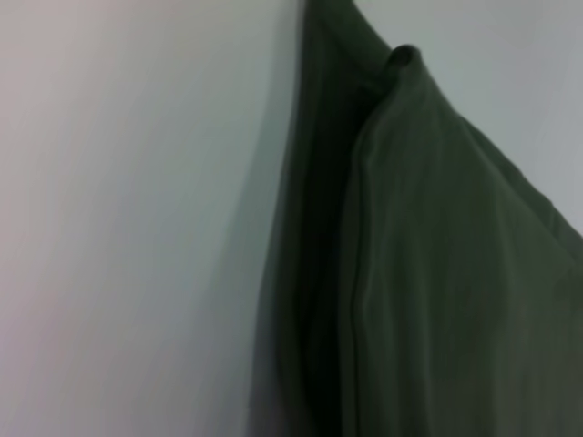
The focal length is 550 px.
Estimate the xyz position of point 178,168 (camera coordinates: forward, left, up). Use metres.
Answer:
(0.163, 0.031, 0.015)

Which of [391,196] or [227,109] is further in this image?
[391,196]

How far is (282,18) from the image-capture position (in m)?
0.207

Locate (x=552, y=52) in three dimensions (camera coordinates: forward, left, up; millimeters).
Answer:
(425, -202, 128)

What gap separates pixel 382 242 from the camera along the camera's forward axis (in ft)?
0.721

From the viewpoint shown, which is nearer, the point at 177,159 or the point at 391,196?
the point at 177,159

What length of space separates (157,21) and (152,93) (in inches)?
0.91

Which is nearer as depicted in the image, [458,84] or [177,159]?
[177,159]

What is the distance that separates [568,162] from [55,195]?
391 millimetres

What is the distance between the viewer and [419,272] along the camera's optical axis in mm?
228

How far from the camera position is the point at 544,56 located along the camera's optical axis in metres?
0.411

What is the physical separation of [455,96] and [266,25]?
0.451 feet

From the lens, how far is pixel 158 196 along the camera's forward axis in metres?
0.157

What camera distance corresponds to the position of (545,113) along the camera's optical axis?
1.293 feet

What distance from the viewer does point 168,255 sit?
0.156 metres

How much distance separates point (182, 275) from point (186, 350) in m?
0.021

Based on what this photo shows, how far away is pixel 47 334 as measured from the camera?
13.0 cm
